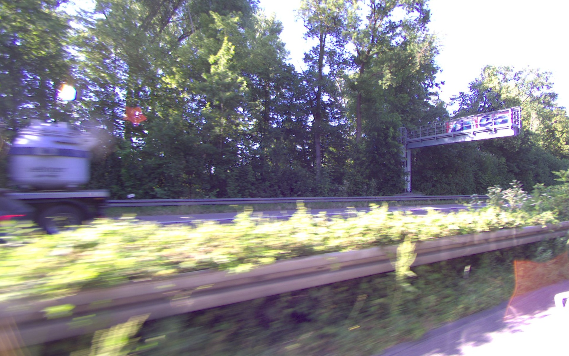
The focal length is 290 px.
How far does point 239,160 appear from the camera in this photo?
2012 centimetres

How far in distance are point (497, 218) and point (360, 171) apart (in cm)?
2155

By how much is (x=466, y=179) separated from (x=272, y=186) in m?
25.3

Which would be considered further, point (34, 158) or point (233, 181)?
point (233, 181)

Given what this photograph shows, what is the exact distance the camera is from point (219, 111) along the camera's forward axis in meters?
19.2

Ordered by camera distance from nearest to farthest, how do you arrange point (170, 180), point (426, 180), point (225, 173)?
1. point (170, 180)
2. point (225, 173)
3. point (426, 180)

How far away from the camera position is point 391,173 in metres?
28.1

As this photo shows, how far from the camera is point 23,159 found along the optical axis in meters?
8.10

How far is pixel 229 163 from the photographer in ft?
64.1

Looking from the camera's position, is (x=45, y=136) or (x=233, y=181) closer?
(x=45, y=136)

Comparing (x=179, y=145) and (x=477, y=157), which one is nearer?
(x=179, y=145)

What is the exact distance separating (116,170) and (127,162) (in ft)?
1.43

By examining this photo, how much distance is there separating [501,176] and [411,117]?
580 inches

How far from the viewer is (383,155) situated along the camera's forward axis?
89.8 feet

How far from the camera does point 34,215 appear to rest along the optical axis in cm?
504

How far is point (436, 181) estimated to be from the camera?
1239 inches

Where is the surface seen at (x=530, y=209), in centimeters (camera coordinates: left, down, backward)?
(-547, 63, -654)

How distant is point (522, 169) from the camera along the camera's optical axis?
140ft

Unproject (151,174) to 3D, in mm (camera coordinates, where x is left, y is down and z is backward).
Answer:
(7880, -289, -17022)

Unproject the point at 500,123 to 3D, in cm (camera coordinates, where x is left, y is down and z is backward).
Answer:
(-1567, -398, -2132)

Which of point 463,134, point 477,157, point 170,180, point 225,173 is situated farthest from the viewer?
point 477,157

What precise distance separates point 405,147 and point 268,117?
45.0 feet

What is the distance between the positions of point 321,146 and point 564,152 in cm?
6638
